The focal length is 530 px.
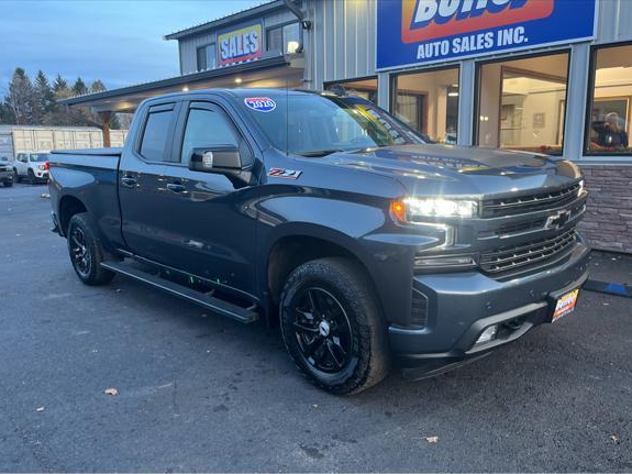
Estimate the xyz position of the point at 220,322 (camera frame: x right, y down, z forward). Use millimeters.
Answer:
(-892, 799, 4960)

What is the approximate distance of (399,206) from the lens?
2928mm

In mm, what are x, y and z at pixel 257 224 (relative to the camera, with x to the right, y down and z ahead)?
(-408, -85, 3728)

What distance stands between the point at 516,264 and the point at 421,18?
7.03 metres

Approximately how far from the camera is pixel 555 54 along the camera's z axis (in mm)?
7698

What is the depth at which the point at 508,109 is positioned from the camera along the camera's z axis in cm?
913

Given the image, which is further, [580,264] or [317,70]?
[317,70]

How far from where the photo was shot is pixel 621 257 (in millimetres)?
7295

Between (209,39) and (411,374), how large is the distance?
17565 millimetres

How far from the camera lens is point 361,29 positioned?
395 inches

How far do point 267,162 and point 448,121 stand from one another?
6.56 metres

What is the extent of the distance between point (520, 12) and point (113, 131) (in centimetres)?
4971

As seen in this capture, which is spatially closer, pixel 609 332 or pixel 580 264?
pixel 580 264

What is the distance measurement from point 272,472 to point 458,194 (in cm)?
175

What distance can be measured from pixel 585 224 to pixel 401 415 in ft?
18.3

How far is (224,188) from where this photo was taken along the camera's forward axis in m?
3.98

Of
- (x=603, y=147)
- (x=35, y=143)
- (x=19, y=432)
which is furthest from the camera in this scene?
(x=35, y=143)

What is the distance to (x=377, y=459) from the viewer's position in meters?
2.83

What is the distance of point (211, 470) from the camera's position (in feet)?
9.03

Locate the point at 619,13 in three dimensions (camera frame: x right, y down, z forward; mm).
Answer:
(3906, -2873, 6880)

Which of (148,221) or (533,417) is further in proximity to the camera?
(148,221)

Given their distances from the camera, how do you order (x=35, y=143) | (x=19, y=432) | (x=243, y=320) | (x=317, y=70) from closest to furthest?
(x=19, y=432), (x=243, y=320), (x=317, y=70), (x=35, y=143)

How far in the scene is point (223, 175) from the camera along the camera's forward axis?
13.1 ft
